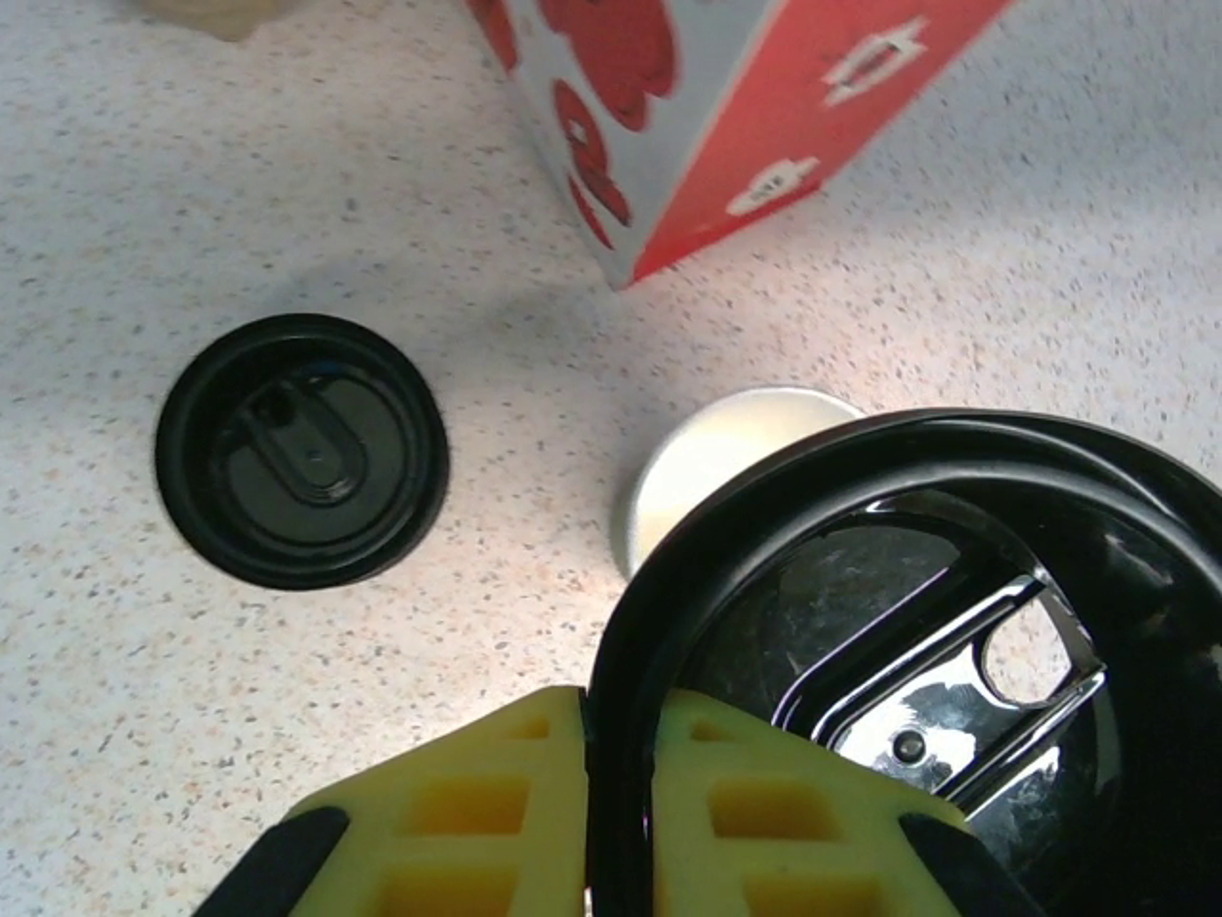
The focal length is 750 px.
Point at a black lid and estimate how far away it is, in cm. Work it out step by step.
Pixel: (302, 453)
Endpoints: (155, 452), (447, 452)
Size in the image = 447 − 155 = 292 px
Physical size ≈ 8.9 cm
Depth = focal length × physical size / size in the image = 750 × 8.9 / 292 = 22.9 cm
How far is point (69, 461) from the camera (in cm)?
27.6
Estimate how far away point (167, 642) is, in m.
0.277
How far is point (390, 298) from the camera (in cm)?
30.2
